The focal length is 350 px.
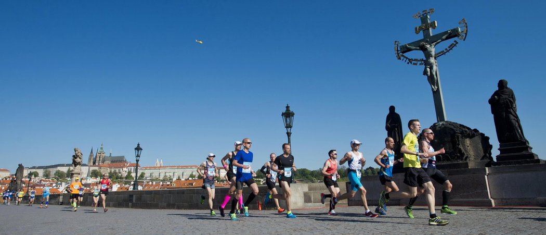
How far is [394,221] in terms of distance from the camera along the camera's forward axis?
6.30 metres

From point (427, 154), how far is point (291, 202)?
606 centimetres

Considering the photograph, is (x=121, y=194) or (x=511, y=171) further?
(x=121, y=194)

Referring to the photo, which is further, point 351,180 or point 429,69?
point 429,69

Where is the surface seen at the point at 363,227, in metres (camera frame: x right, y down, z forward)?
(1.43, 1.74, 5.64)

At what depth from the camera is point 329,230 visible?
5.43 m

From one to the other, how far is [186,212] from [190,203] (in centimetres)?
280

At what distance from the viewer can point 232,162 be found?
7.72 m

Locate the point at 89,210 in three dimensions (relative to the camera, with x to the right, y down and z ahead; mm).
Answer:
(-7920, 4011, 15273)

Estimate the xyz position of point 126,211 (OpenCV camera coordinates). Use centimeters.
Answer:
(-589, 375, 1420)

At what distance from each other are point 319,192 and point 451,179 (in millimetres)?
4194

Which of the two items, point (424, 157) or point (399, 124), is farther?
point (399, 124)

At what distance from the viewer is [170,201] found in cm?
1505

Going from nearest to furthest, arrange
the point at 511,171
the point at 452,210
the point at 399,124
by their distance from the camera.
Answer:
the point at 452,210 < the point at 511,171 < the point at 399,124

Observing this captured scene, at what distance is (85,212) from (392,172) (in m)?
11.3

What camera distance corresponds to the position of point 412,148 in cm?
621

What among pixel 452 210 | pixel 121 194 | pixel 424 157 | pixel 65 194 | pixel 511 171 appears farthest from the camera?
pixel 65 194

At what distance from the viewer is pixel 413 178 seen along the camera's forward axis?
6.21m

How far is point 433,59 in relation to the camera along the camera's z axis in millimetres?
12195

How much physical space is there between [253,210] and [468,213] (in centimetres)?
662

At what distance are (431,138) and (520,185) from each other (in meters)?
3.58

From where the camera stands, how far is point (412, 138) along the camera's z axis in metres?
6.29

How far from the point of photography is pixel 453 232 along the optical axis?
15.9 ft
